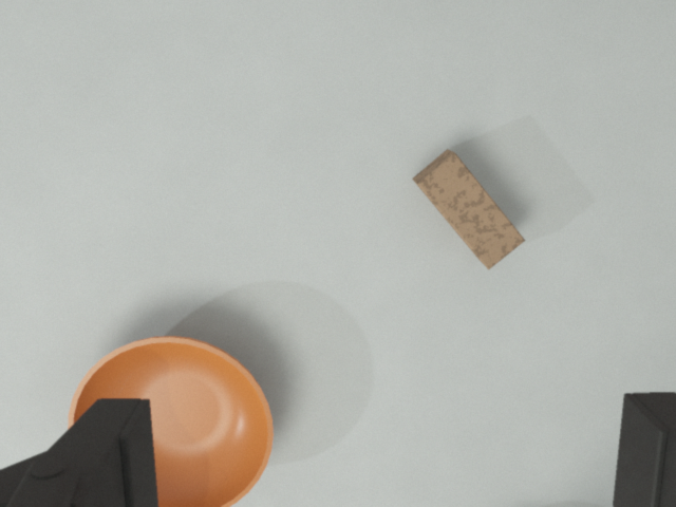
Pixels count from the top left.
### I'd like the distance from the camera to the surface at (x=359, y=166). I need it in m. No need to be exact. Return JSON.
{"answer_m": 0.38}

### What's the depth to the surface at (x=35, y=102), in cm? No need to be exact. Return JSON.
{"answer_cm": 36}

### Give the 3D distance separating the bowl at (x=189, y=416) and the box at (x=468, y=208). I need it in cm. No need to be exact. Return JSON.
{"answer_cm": 21}

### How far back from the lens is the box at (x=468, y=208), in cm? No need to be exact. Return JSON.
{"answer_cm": 36}

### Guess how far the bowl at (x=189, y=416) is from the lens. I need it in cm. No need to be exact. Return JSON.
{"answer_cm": 41}

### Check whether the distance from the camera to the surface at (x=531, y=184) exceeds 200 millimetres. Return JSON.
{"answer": true}

